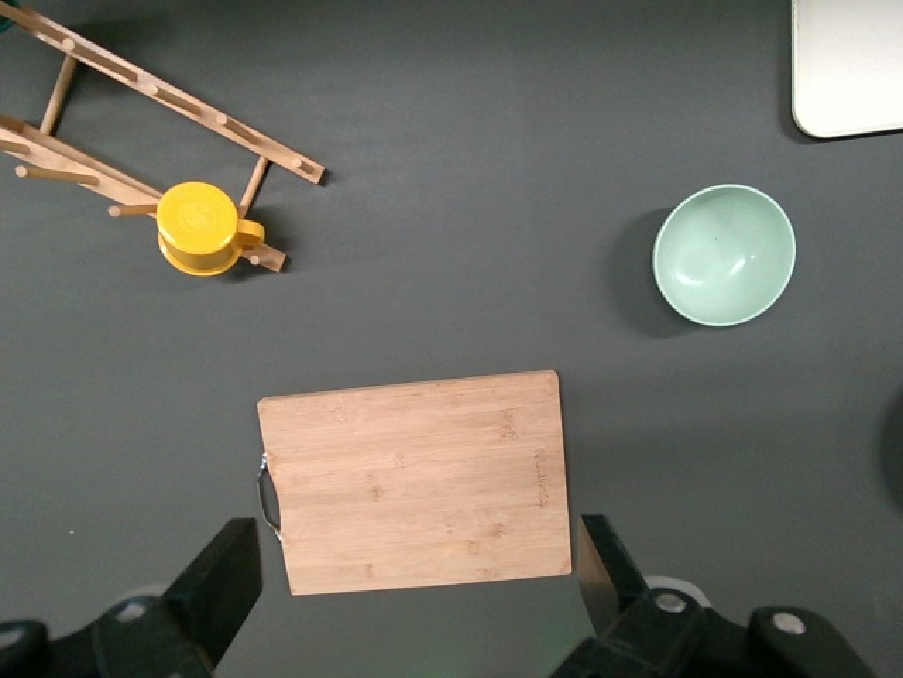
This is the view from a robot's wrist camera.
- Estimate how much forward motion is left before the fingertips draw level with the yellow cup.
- 0.331m.
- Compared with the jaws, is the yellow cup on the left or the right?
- Left.
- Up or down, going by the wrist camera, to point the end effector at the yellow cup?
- Up, in the camera frame.
